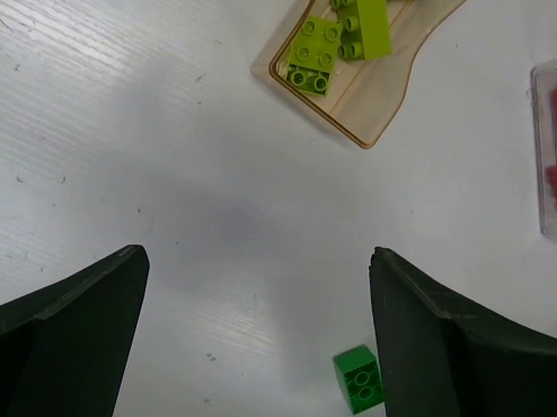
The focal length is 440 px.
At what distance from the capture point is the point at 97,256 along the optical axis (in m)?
0.302

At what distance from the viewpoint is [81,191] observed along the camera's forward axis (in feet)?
0.944

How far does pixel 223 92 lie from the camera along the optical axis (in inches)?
11.70

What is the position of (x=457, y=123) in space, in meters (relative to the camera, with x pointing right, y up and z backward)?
(0.142, 0.068, -0.355)

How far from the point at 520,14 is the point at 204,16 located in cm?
24.5

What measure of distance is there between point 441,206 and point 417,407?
0.986 feet

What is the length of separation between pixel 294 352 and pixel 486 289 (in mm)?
188

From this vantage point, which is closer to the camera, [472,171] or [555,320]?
[472,171]

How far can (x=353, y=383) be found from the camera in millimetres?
371

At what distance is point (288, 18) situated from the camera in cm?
29.6

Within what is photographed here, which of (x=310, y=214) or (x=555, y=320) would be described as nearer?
(x=310, y=214)

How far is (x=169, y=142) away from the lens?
296 millimetres

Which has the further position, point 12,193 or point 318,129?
point 318,129

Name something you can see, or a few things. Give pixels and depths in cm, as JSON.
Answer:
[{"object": "loose green lego", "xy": [360, 379], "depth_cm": 37.1}]

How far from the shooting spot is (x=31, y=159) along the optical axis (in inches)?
10.81

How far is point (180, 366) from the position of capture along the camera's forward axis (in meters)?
0.343

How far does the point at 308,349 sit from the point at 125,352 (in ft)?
0.869

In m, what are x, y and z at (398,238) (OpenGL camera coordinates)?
(0.099, -0.025, -0.368)
